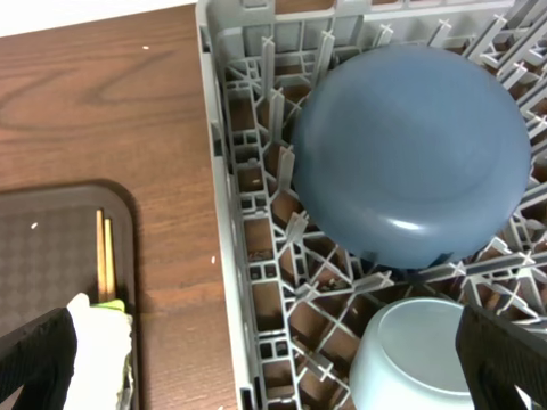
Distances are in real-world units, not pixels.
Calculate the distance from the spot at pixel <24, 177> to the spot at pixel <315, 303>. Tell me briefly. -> That's roughly 12.5 inches.
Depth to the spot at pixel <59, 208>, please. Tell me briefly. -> Somewhere near 14.2 inches.
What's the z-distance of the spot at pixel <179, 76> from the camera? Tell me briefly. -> About 16.3 inches.
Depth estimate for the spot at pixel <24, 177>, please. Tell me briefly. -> 14.7 inches or so.
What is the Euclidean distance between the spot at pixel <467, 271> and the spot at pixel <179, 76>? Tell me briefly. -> My estimate is 14.1 inches.
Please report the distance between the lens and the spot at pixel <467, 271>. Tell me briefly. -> It's about 13.4 inches away.
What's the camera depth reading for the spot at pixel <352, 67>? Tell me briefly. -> It's roughly 12.0 inches from the lens.
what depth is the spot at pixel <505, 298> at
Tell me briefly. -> Around 13.0 inches.
